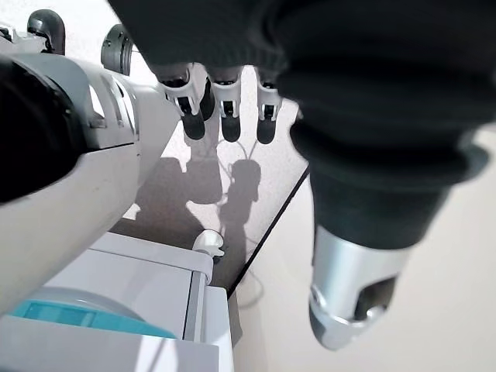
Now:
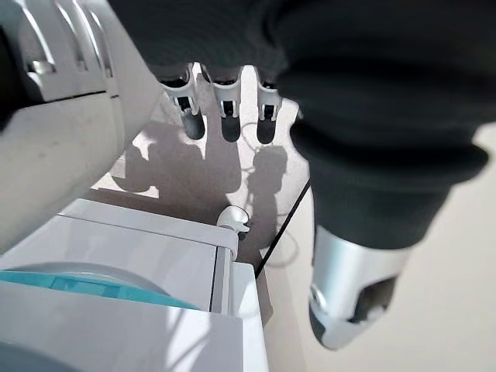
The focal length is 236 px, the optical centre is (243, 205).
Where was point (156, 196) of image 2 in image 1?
[133, 218]
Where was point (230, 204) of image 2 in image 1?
[206, 227]
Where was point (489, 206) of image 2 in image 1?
[417, 252]
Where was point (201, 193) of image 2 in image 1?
[178, 217]
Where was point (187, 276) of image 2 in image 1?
[161, 301]
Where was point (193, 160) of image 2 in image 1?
[173, 186]
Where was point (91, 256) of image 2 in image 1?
[65, 280]
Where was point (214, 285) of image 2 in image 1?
[188, 311]
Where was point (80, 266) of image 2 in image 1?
[55, 291]
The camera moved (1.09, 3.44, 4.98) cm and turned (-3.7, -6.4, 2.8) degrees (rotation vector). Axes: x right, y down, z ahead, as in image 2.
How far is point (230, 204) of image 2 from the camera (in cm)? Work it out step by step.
Same point in image 1: (206, 227)
Lens distortion: small
With the camera's turn undone = (206, 227) rotated by (3.7, 6.4, -2.8) degrees = (233, 213)
Shift in y = 213 - 204 = 9 px, too small to triangulate
Depth ~ 77.2 cm
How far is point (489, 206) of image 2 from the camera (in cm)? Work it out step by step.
Same point in image 1: (417, 252)
Lens distortion: small
With the camera's turn undone = (417, 252) rotated by (3.7, 6.4, -2.8) degrees = (461, 230)
Shift in x = 461 - 489 = -28 px
Pixels from centre = 461 - 243 = 218 px
Depth = (focal length * move right - pixels from centre * move ahead) / shift = (236 * 1.09 - 218 * 4.98) / (-28) = (257.24 - 1085.64) / (-28) = -828.4 / (-28) = 29.6 cm
